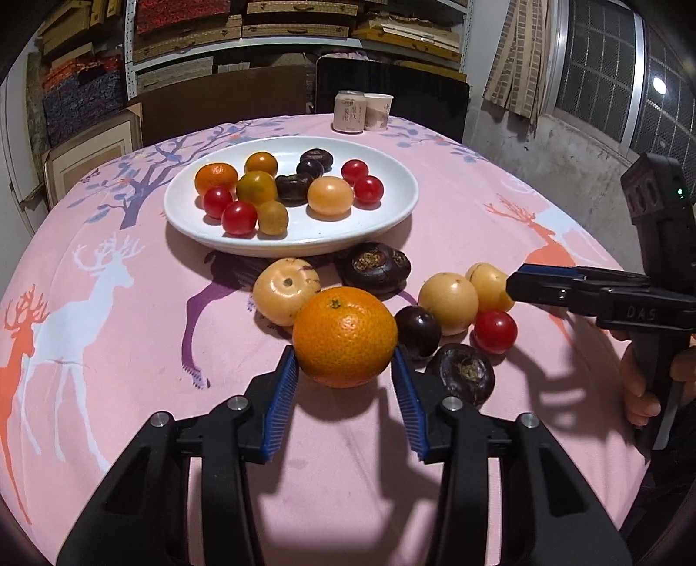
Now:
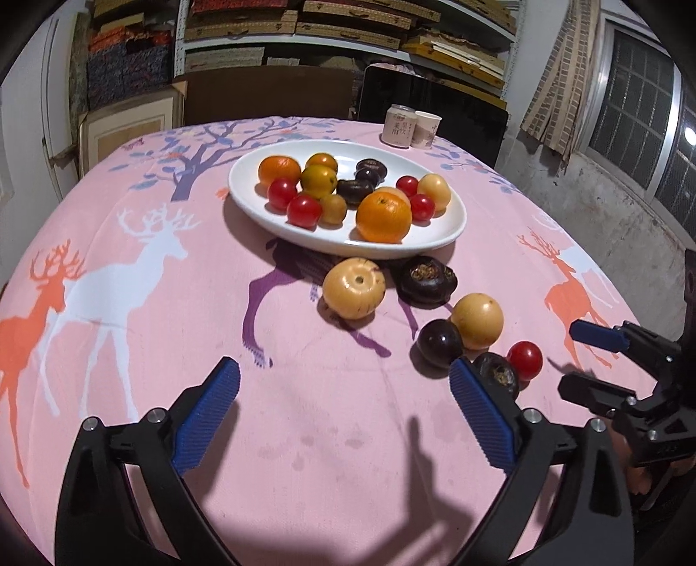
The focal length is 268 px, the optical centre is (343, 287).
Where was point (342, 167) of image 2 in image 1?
[282, 163]
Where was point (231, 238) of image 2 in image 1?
[172, 258]
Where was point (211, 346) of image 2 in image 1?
[155, 372]
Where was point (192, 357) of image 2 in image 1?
[138, 385]
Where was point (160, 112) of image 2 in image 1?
[119, 138]
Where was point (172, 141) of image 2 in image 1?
[124, 167]
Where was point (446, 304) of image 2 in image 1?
[401, 292]
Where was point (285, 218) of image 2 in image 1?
[221, 228]
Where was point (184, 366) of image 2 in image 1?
[132, 395]
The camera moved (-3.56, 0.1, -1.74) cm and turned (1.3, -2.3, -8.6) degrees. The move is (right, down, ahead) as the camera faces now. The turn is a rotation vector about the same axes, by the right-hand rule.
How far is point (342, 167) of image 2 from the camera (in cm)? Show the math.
Same point in image 1: (282, 163)
Lens distortion: too large to triangulate
Estimated depth: about 34.6 cm
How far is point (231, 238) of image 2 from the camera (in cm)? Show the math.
Same point in image 1: (172, 258)
Lens distortion: too large to triangulate
Estimated depth: about 21.9 cm
